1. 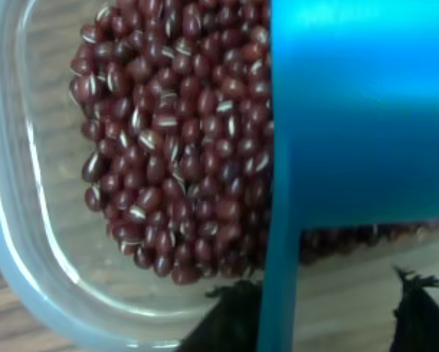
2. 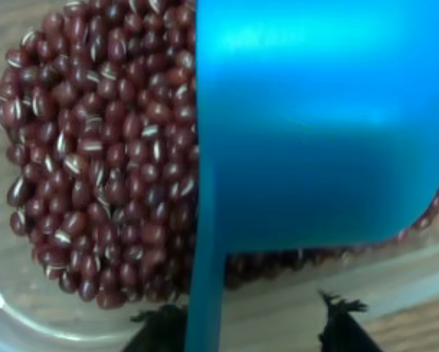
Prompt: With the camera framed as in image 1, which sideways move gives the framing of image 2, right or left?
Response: right

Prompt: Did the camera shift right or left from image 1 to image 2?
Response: right

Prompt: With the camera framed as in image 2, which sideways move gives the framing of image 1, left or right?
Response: left

